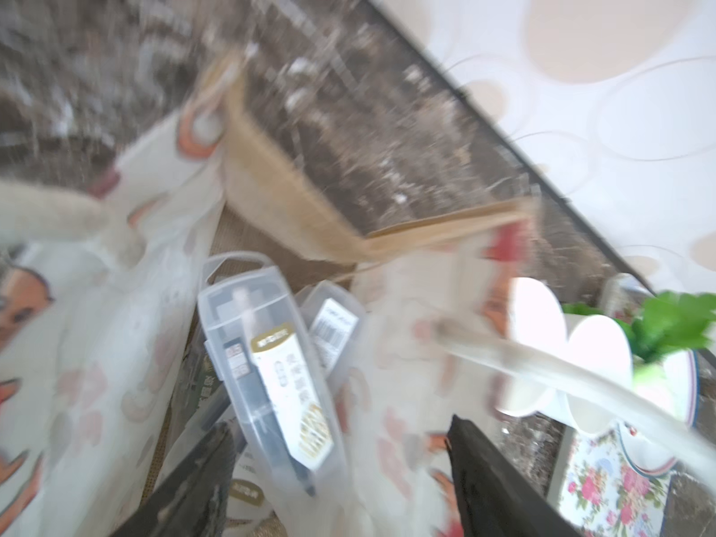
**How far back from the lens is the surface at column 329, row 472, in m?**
It's about 0.157 m away.

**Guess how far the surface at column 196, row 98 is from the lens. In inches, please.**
I'd say 2.7 in.

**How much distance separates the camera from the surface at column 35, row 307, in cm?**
6.6 cm or so.

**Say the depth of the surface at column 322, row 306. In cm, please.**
Roughly 17.6 cm.

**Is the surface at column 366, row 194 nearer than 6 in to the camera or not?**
No.

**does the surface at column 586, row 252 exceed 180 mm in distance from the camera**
Yes.

